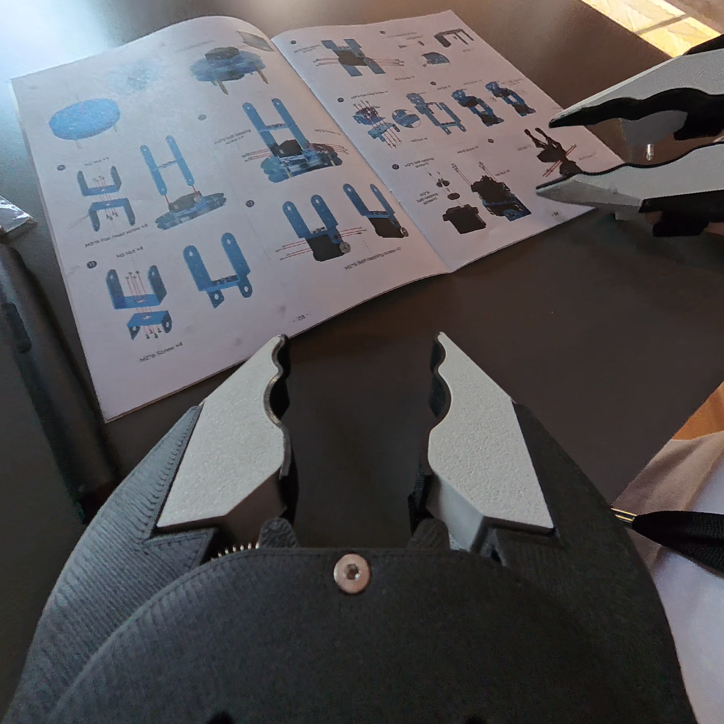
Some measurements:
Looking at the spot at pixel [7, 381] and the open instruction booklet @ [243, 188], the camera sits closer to the spot at pixel [7, 381].
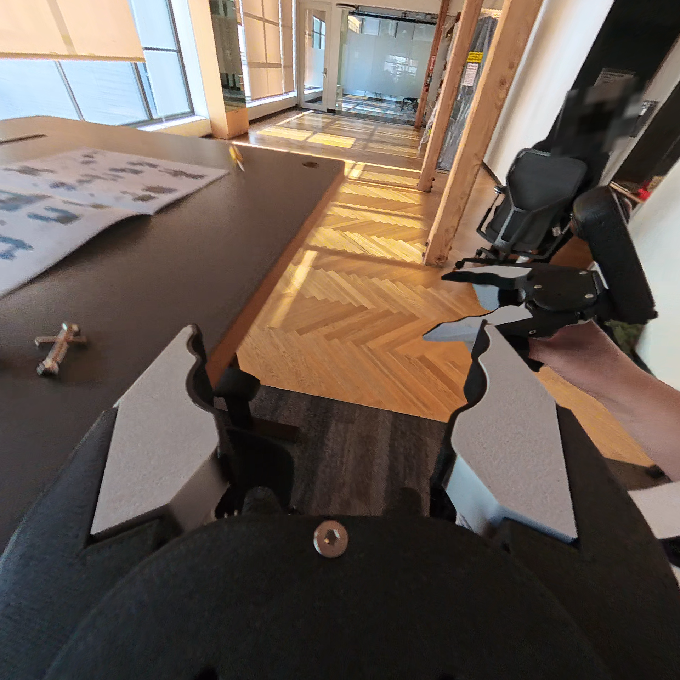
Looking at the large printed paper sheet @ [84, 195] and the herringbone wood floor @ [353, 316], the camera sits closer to the large printed paper sheet.
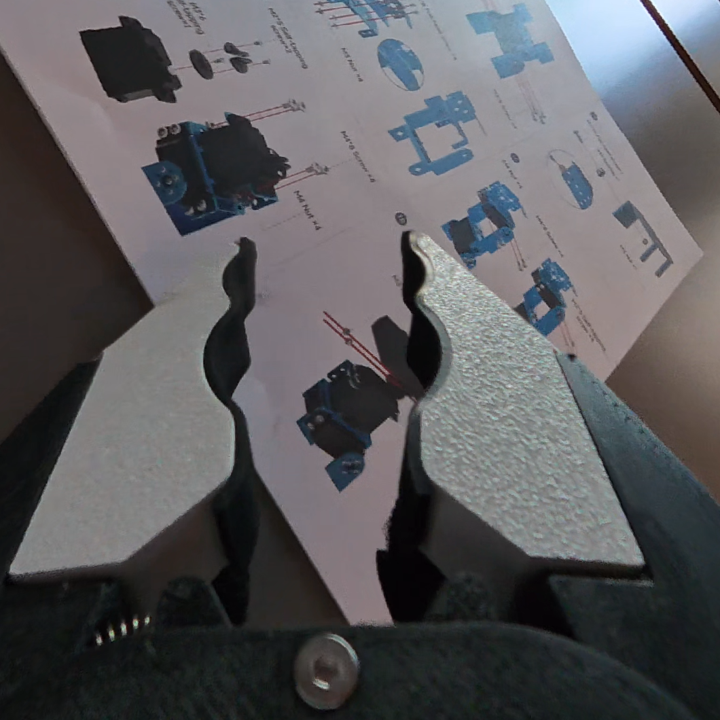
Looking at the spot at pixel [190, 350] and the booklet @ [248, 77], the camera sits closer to the spot at pixel [190, 350].
